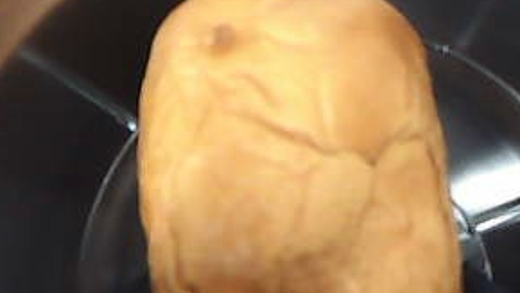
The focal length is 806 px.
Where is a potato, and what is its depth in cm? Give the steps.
Position in the image: (300, 213)
Endpoints: (149, 267), (458, 245)
Apparent size = sqrt((458 - 149)**2 + (267 - 245)**2) = 310 px
Physical size ~ 4.0 cm
Distance = focal length * physical size / apparent size = 806 * 4.0 / 310 = 10.4 cm
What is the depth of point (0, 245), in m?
0.14
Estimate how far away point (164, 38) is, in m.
0.12
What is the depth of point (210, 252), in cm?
10.0
